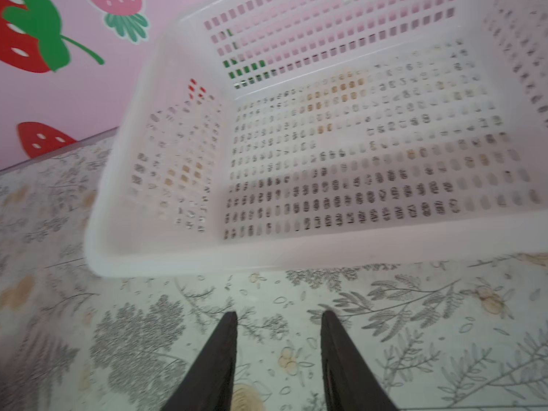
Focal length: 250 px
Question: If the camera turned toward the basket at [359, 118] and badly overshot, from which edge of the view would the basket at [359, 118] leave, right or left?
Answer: left

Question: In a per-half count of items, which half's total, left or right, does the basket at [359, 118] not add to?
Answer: left

